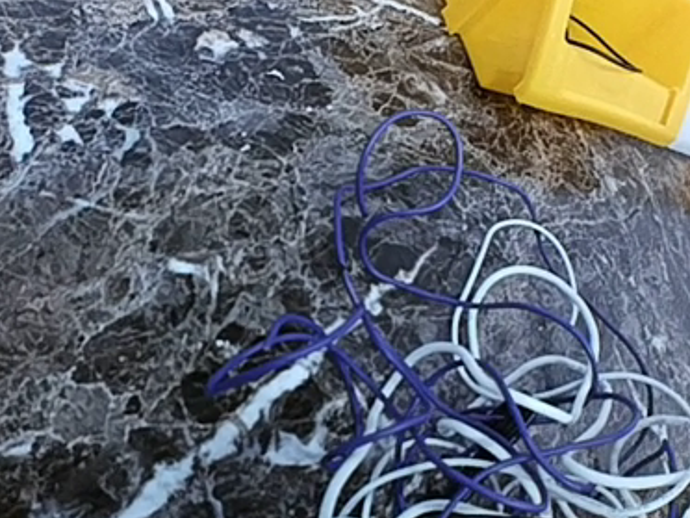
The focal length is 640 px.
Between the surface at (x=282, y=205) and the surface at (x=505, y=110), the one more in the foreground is the surface at (x=282, y=205).
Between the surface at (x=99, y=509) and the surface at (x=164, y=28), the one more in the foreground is the surface at (x=99, y=509).
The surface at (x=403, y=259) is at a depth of 20.2 cm.
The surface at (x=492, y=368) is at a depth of 20.1 cm.
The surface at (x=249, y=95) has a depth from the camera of 19.7 cm.
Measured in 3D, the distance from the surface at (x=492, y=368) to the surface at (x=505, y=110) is 12.4 cm.
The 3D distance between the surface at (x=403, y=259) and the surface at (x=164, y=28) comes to 10.7 cm.
